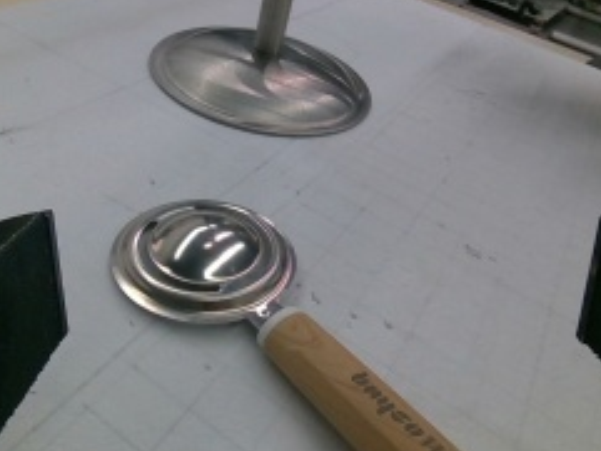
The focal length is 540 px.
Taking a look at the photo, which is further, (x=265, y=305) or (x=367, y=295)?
(x=367, y=295)

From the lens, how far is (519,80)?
0.468 m

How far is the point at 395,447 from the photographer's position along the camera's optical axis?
15.7 centimetres

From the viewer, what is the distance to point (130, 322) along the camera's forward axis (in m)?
0.192

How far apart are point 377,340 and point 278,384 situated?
0.047 meters

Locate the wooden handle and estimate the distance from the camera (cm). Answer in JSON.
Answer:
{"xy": [375, 407], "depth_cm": 16.5}

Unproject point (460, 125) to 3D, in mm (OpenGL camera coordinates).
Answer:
(108, 68, -374)

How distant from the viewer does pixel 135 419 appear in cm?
16.6

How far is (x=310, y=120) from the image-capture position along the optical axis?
32.4cm

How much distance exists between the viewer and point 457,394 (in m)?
0.203

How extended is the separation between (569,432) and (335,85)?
248 millimetres

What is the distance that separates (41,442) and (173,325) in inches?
2.26

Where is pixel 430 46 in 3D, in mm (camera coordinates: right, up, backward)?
(114, 160, -483)

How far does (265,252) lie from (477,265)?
0.106m

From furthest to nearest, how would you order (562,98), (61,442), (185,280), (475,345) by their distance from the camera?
(562,98)
(475,345)
(185,280)
(61,442)

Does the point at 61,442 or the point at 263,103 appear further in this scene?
the point at 263,103

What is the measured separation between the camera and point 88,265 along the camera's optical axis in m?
0.206

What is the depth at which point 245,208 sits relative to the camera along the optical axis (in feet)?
0.832
